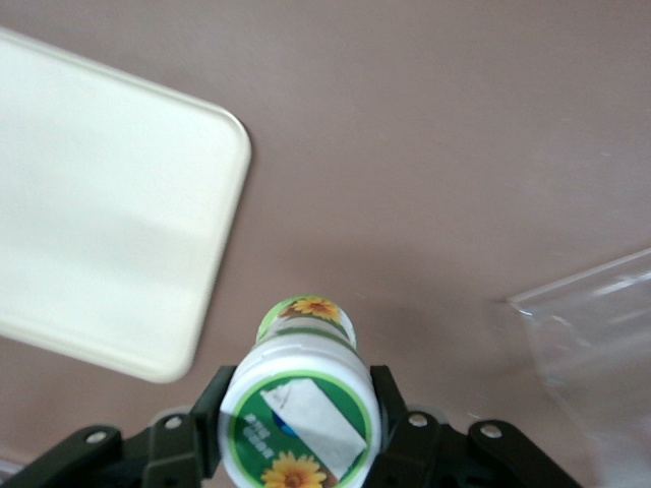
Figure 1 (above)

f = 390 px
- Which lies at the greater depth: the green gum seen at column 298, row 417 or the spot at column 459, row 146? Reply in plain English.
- The spot at column 459, row 146 is further away.
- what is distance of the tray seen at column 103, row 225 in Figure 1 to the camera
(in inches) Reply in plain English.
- 14.3 inches or so.
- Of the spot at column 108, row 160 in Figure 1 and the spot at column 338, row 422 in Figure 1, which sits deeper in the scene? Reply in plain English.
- I'd go with the spot at column 108, row 160 in Figure 1.
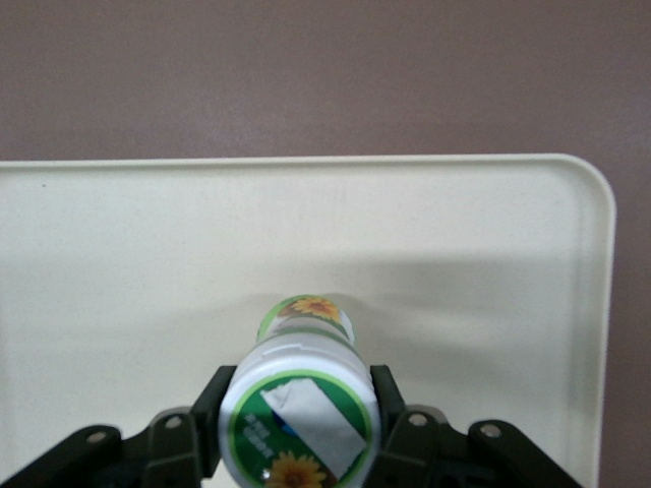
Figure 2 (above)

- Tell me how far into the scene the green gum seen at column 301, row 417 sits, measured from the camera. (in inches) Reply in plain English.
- Approximately 4.8 inches.
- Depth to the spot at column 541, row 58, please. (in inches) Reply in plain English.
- About 8.7 inches.
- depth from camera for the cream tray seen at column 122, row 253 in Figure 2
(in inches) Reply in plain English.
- 9.5 inches from the camera.
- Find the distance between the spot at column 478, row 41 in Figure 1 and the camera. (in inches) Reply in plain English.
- Estimated at 12.9 inches.
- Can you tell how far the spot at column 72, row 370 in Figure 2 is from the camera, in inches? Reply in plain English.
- I'd estimate 9.8 inches.
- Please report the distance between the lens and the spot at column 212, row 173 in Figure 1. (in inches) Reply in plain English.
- Depth: 13.8 inches.
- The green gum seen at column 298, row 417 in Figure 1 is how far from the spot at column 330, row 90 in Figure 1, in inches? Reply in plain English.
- Somewhere around 11.2 inches.
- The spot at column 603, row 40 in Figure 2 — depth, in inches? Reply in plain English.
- Looks like 8.6 inches.
